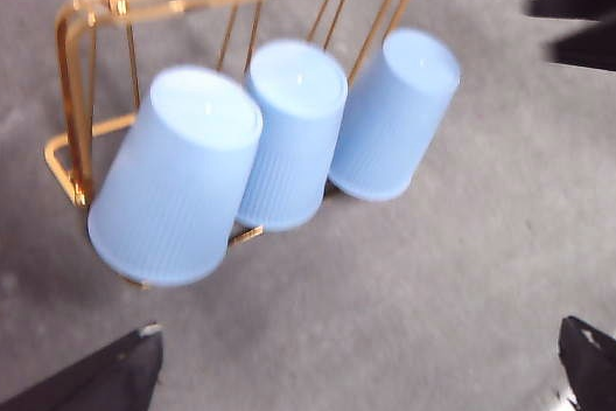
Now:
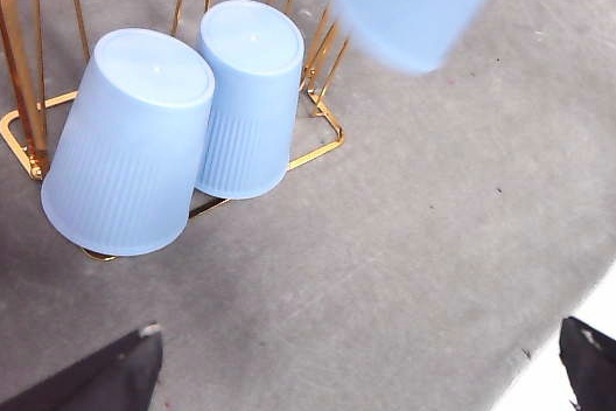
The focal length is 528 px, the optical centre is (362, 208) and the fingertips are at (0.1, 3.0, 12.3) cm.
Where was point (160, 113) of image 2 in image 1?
[209, 151]
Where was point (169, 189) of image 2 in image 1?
[211, 221]
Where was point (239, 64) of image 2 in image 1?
[286, 104]
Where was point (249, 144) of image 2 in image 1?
[287, 178]
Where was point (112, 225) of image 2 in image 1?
[156, 254]
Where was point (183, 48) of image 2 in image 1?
[233, 87]
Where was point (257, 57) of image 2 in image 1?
[303, 98]
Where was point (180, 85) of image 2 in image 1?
[229, 124]
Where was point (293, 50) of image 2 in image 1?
[337, 90]
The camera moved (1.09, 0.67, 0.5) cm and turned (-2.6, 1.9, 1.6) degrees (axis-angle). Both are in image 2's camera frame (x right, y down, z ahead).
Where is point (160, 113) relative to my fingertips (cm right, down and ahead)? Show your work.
Match in image 1: (209, 151)
Lens distortion: small
Without the rotation = (209, 151) rotated by (2.6, -1.9, -1.6) degrees = (187, 131)
Shift in x = 187 − 160 = 27 px
Pixels from centre = 187 − 362 = -175 px
Depth = (focal length × move right − pixels from centre × move ahead) ÷ shift = (528 × 1.09 − (-175) × 0.5) ÷ 27 = (575.52 − (-87.5)) ÷ 27 = 663.02 ÷ 27 = 24.6 cm
Right of the camera = (x − centre x) × depth ÷ focal length = (160 − 362) × 24.6 ÷ 528 = -9.4 cm
Down from the camera = (y − centre y) × depth ÷ focal length = (113 − 208) × 24.6 ÷ 528 = -4.4 cm
Offset = (right, down, depth) − fingertips = (-9.4, -4.4, 24.6) − (0.1, 3.0, 12.3) = (-9.5, -7.4, 12.3) cm
Between the fingers? no
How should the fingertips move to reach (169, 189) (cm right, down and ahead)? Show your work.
Match in image 1: (211, 221)
Lens distortion: small
Without the rotation = (211, 221) rotated by (2.6, -1.9, -1.6) degrees = (192, 202)
Shift in x = 192 − 169 = 23 px
Pixels from centre = 192 − 362 = -170 px
Depth = (focal length × move right − pixels from centre × move ahead) ÷ shift = (528 × 1.09 − (-170) × 0.5) ÷ 23 = (575.52 − (-85)) ÷ 23 = 660.52 ÷ 23 = 28.7 cm
Right of the camera = (x − centre x) × depth ÷ focal length = (169 − 362) × 28.7 ÷ 528 = -10.5 cm
Down from the camera = (y − centre y) × depth ÷ focal length = (189 − 208) × 28.7 ÷ 528 = -1.0 cm
Offset = (right, down, depth) − fingertips = (-10.5, -1.0, 28.7) − (0.1, 3.0, 12.3) = (-10.6, -4.0, 16.4) cm
Between the fingers? no
